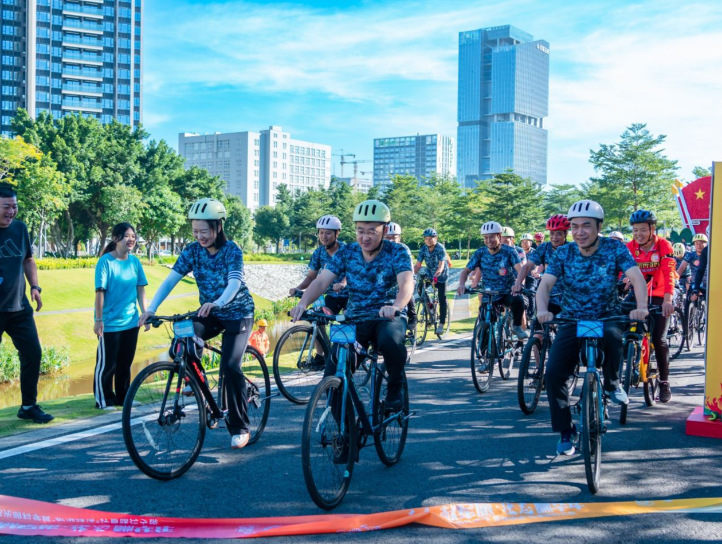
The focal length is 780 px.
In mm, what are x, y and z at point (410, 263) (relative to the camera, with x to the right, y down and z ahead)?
(360, -63, 5740)

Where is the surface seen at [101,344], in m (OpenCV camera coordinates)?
(-2.64, 0.74, 7.91)

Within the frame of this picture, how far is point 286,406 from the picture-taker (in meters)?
8.14

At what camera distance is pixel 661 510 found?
16.5 feet

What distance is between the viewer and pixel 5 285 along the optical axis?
22.6 ft

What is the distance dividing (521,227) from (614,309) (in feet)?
202

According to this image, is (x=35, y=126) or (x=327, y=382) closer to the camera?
(x=327, y=382)

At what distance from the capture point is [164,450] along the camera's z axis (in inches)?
210

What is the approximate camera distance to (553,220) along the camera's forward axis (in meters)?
9.40

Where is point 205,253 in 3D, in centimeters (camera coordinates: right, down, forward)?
(-123, -15, 616)

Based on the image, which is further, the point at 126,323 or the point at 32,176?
the point at 32,176

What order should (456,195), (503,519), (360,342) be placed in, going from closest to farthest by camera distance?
(503,519) < (360,342) < (456,195)

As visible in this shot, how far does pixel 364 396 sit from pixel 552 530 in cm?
152

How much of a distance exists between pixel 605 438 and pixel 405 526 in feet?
10.5

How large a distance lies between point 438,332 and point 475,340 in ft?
18.9

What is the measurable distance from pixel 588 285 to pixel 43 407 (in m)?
5.62

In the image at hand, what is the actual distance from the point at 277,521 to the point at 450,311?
43.7 ft

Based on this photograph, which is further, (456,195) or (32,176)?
(456,195)

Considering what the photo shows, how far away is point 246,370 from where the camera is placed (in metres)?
7.95

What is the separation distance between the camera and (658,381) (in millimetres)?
9079

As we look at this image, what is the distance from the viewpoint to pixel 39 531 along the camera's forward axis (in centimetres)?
425

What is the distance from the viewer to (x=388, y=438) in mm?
5809

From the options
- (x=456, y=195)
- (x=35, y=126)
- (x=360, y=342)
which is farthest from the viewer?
(x=456, y=195)
